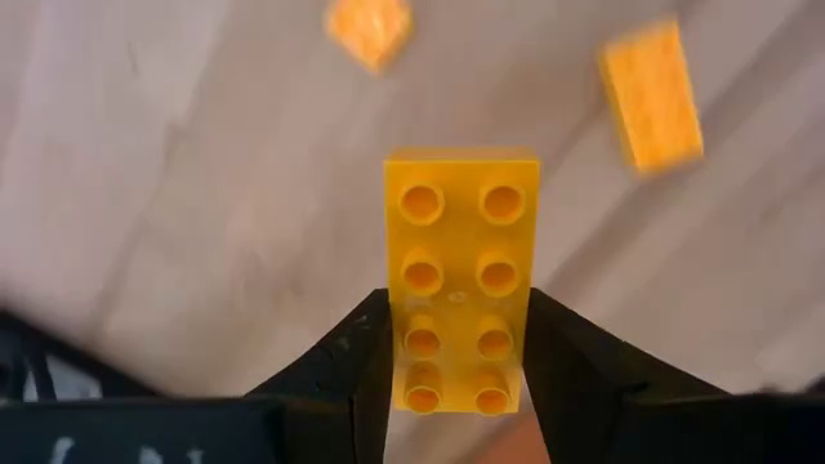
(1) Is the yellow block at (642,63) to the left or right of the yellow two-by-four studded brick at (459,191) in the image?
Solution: right
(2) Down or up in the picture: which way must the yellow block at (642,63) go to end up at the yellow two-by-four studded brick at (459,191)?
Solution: down
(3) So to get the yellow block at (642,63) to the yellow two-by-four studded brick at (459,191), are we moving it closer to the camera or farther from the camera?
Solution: closer
